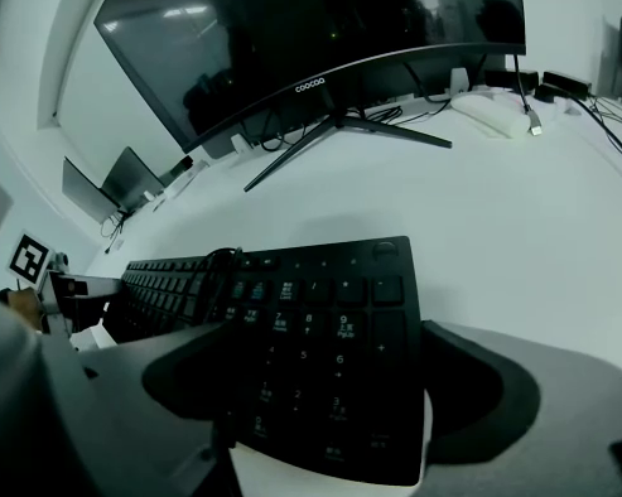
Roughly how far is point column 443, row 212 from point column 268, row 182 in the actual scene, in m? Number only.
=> 0.264
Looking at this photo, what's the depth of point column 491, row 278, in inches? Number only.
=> 4.0
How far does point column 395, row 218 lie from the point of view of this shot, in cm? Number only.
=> 16.4
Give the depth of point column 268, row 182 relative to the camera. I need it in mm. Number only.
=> 308
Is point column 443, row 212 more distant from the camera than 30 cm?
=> no
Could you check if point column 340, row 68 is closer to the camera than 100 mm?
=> no
